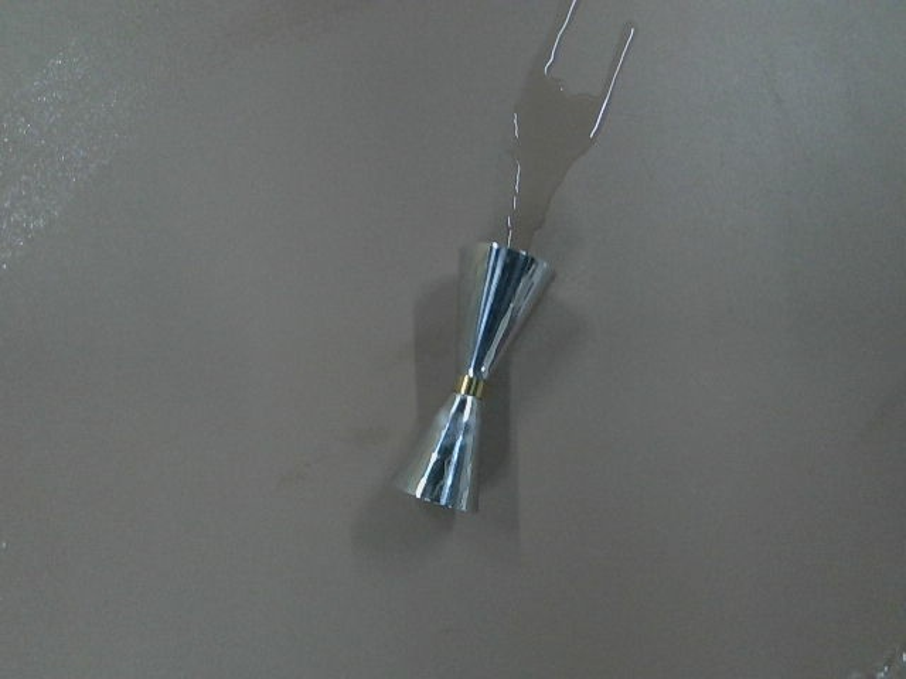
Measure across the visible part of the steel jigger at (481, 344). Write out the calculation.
True size ≈ 11.7 cm
Opposite edges: (430, 501), (513, 249)
Apparent size = √((513 − 430)² + (501 − 249)²) = 265 px
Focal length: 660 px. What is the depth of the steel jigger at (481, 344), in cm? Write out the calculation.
Distance = focal length × true size ÷ apparent size = 660 × 11.7 ÷ 265 = 29.1 cm
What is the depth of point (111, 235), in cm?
32.8
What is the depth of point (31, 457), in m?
0.309
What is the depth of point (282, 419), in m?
0.318
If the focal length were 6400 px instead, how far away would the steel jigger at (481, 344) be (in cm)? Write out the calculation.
Distance = focal length × true size ÷ apparent size = 6400 × 11.7 ÷ 265 = 282.6 cm
